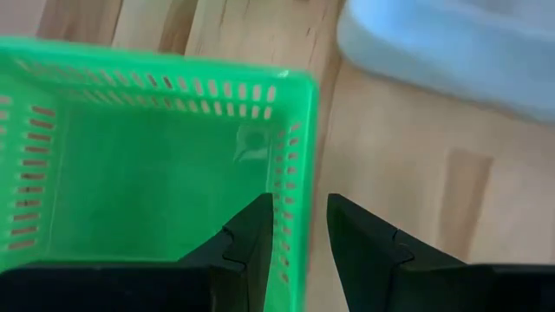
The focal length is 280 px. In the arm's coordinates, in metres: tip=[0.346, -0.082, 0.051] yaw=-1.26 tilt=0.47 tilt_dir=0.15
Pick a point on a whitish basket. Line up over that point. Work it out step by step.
Whitish basket: pixel (451, 43)
Where the gripper would land: (301, 206)
Error right in the picture ≈ 0.112 m
Error up in the picture ≈ 0.106 m
Picture right, in the arm's axes = (cos(yaw), sin(yaw)) = (cos(-1.26), sin(-1.26)) = (0.306, -0.952)
Picture up, in the arm's axes = (-sin(yaw), cos(yaw)) = (0.952, 0.306)
Move = error right × picture right + error up × picture up = 0.112 × (0.306, -0.952) + 0.106 × (0.952, 0.306) = (0.135, -0.074) m
Goal = tip + move = (0.346, -0.082) + (0.135, -0.074) = (0.481, -0.156) m
Distance to move = √(0.135² + (-0.074)²) = 0.154 m
Lined up before the move (within 0.02 m)? 0.154 ≥ 0.02, so no
